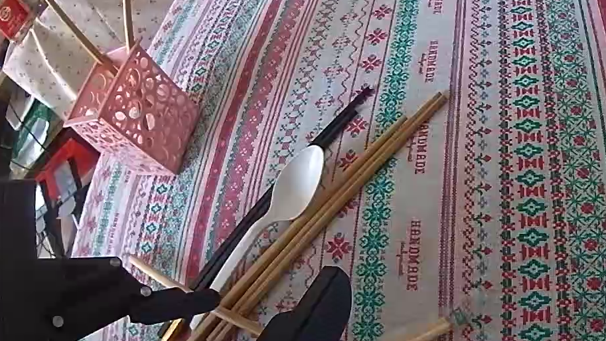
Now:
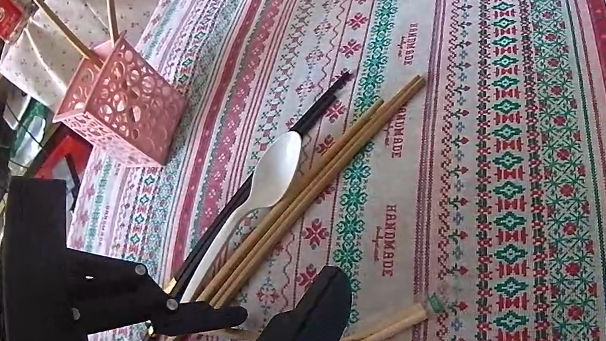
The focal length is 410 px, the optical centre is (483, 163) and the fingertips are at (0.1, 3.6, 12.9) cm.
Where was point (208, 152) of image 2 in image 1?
[224, 163]
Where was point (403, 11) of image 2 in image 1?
[422, 28]
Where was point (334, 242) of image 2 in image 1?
[357, 256]
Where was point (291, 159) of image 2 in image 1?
[313, 173]
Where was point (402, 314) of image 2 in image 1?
[426, 327]
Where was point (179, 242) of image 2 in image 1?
[194, 252]
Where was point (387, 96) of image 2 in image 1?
[409, 113]
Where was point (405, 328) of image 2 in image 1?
out of view
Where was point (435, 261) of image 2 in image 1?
[460, 276]
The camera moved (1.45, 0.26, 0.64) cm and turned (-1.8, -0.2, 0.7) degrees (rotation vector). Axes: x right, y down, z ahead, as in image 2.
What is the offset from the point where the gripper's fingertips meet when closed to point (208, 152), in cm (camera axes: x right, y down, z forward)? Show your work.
Same point in image 1: (224, 163)
Lens distortion: too large to triangulate
Depth ≈ 27.0 cm
Right of the camera ≈ -21.6 cm
Down from the camera ≈ -0.8 cm
From the fingertips = (right, down, depth) - fingertips = (-21.6, -0.8, 27.0) - (0.1, 3.6, 12.9) = (-21.7, -4.4, 14.1) cm
Between the fingers? no
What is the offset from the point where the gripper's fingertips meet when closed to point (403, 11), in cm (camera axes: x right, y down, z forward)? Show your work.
Same point in image 1: (422, 28)
Lens distortion: too large to triangulate
Depth ≈ 29.9 cm
Right of the camera ≈ -6.2 cm
Down from the camera ≈ -11.8 cm
From the fingertips = (right, down, depth) - fingertips = (-6.2, -11.8, 29.9) - (0.1, 3.6, 12.9) = (-6.3, -15.4, 17.0) cm
Between the fingers? no
